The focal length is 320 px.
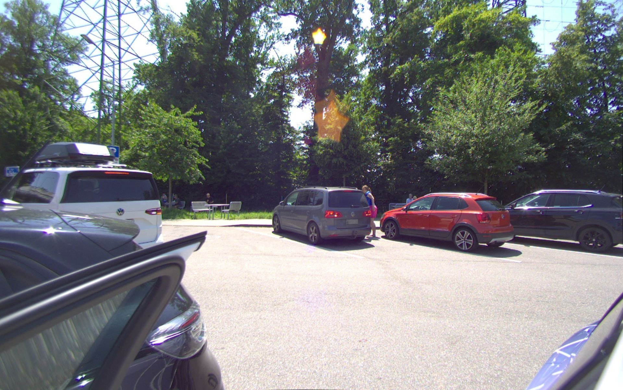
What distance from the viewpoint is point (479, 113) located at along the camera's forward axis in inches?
716

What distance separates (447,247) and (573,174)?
55.0 feet

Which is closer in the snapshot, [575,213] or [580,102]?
[575,213]

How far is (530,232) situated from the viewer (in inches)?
376

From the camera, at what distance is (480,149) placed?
18.0 m

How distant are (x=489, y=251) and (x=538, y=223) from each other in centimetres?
257

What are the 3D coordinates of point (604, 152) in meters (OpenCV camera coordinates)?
(17.76, -2.21, 19.28)

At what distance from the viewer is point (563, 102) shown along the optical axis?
20377 millimetres

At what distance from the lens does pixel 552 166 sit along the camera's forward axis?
20112mm

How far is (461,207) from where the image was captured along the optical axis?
8449 mm

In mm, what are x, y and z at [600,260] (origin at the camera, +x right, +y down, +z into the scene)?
(6482, 1474, 7117)

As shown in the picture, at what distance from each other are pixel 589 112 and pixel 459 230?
23047 mm

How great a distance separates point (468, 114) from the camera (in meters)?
17.8

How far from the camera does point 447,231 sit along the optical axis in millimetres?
8698

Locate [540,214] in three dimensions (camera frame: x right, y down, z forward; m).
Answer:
(6.76, 0.63, 9.35)

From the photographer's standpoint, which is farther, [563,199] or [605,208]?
[563,199]

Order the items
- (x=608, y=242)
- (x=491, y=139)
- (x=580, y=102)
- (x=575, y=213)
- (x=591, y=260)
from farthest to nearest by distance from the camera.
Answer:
(x=580, y=102) → (x=491, y=139) → (x=575, y=213) → (x=608, y=242) → (x=591, y=260)

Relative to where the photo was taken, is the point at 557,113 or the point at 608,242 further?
the point at 557,113

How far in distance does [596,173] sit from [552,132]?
11.0ft

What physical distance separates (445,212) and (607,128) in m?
18.3

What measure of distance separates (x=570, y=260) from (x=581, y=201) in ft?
8.49

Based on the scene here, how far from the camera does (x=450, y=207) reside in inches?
344

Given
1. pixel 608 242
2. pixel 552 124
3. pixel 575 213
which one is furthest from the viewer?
pixel 552 124
